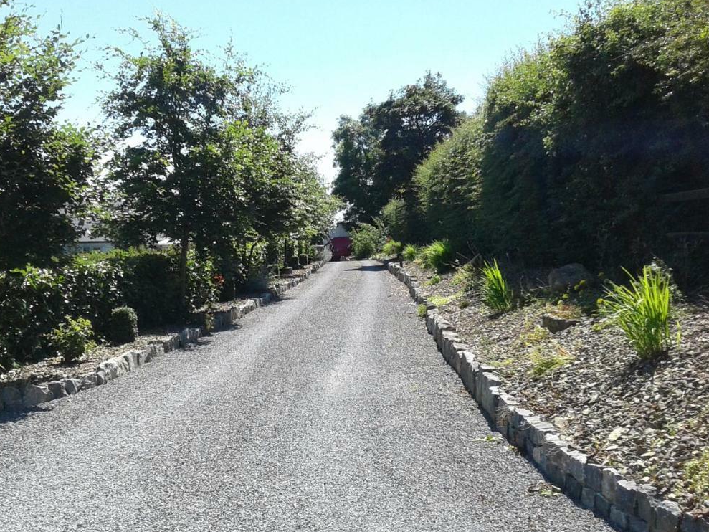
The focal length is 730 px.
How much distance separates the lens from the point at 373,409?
7.52 meters

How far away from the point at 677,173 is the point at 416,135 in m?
34.2

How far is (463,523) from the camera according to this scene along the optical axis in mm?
4632

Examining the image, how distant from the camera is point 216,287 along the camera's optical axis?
17606 mm

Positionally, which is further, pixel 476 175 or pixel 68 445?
pixel 476 175

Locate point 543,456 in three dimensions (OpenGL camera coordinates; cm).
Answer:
(143, -145, -563)

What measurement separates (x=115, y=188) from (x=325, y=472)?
9971 millimetres

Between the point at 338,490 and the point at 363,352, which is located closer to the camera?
the point at 338,490

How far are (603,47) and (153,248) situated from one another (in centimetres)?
1034

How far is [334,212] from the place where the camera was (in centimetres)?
3453

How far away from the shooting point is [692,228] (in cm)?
905

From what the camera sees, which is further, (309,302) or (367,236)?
(367,236)

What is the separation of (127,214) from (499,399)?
9.73 metres

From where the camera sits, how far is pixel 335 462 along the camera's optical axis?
18.9 ft

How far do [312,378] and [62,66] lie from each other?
4915mm

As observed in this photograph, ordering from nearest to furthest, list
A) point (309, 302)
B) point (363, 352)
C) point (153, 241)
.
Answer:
1. point (363, 352)
2. point (153, 241)
3. point (309, 302)

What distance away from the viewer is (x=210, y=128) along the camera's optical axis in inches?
590

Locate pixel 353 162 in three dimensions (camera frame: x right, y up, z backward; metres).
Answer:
(-0.08, 8.59, -60.79)

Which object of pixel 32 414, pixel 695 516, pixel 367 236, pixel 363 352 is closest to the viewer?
pixel 695 516

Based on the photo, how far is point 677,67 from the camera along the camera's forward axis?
8.50 metres

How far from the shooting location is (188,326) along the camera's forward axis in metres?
14.0

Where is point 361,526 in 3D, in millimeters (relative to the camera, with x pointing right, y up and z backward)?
(43, -1619, -4554)

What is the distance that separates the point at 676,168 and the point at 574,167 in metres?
2.27
